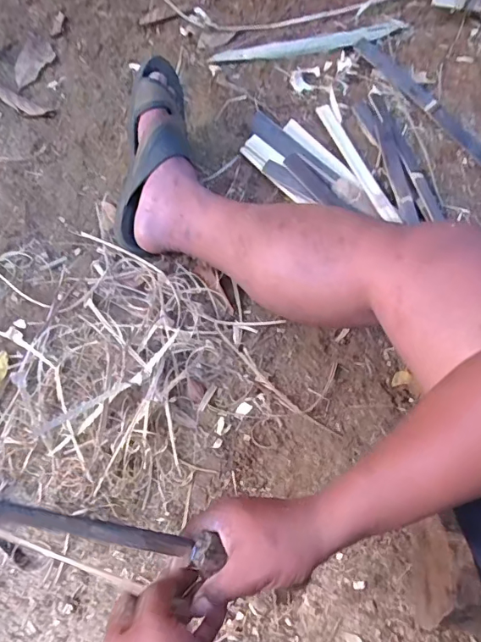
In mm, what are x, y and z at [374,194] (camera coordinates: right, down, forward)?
(204, -180, 753)

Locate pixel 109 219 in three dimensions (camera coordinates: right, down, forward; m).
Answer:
(-0.201, -0.146, 0.782)

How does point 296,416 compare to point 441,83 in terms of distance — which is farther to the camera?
point 441,83

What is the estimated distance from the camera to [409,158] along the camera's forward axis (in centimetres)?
78.3

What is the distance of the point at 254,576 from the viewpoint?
0.330 m

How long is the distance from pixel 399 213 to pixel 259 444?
405 millimetres

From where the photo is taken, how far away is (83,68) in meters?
0.894

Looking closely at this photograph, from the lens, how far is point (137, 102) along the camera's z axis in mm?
725

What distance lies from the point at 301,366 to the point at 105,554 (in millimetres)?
366

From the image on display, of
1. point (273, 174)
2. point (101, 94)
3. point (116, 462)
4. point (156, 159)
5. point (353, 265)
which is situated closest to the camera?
point (353, 265)

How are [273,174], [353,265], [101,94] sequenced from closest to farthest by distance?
[353,265] < [273,174] < [101,94]

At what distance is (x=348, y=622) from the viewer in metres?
0.542

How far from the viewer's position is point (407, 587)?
55.6cm

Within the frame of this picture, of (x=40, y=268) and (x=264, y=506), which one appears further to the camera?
(x=40, y=268)

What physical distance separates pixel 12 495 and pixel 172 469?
0.221 m

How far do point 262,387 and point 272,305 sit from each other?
0.128 meters

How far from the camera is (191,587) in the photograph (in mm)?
371

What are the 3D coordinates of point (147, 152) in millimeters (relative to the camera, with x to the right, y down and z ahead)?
(-127, -222, 714)

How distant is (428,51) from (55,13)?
25.59 inches

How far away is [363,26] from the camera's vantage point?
88.2cm

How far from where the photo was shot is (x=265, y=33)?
0.900 metres

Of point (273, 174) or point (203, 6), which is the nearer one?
point (273, 174)

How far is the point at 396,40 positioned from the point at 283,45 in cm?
18.8
